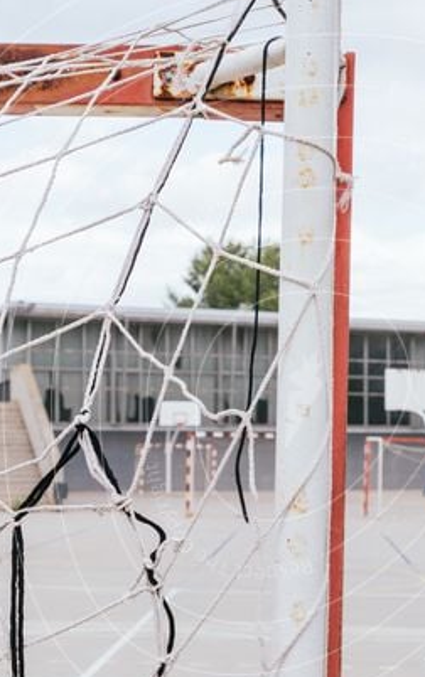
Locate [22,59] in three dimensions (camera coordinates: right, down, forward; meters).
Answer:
(-0.36, -0.53, 2.63)

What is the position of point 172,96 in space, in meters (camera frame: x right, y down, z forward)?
(-0.07, -0.43, 2.47)

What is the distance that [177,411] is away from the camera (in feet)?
78.4

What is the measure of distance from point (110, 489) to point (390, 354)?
2458 centimetres

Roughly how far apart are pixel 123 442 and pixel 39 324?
8705 mm

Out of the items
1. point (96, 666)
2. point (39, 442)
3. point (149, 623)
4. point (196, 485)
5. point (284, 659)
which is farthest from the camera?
point (196, 485)

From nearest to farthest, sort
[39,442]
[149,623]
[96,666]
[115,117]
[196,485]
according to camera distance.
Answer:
[115,117] → [96,666] → [149,623] → [39,442] → [196,485]

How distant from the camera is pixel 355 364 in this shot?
3079 centimetres

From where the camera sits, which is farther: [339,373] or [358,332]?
[358,332]

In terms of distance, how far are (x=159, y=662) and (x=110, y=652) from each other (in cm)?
746

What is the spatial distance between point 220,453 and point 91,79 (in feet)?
86.8

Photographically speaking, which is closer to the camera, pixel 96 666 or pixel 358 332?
pixel 96 666

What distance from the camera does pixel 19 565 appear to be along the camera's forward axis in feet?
7.07

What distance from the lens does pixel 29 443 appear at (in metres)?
21.7

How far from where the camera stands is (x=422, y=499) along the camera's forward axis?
92.7 feet

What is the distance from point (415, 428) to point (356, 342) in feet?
8.05

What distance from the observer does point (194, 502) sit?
2312 cm

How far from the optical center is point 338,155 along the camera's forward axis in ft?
6.96

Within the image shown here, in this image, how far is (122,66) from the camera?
2421 millimetres

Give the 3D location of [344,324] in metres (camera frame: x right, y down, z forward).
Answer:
(0.21, -0.02, 2.10)

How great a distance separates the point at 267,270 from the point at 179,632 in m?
8.09

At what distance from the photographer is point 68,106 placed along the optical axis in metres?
2.53

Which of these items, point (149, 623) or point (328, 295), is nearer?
point (328, 295)
